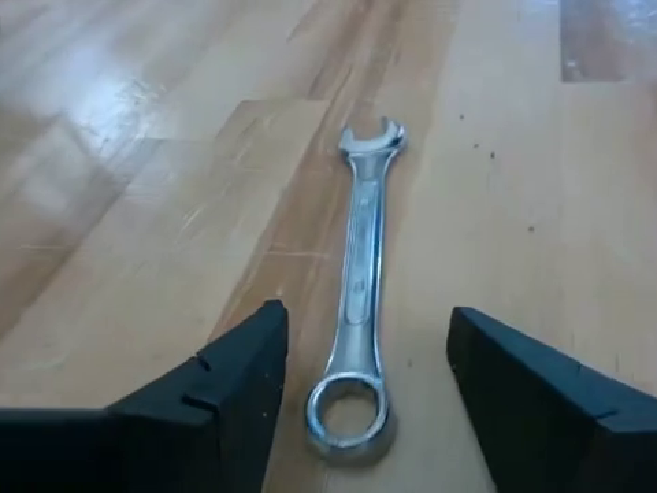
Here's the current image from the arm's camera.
What's the camera's distance to the spot at (355,273)?
[A] 24 cm [B] 12 cm
B
What's the camera's distance to the silver wrench at (360,260)?
[A] 12 cm [B] 25 cm
A
What's the camera's distance to the spot at (204,236)?
[A] 8 cm [B] 5 cm [C] 14 cm [D] 25 cm
C
What's the camera's distance to the spot at (223,236)?
[A] 4 cm [B] 14 cm [C] 9 cm [D] 6 cm
B
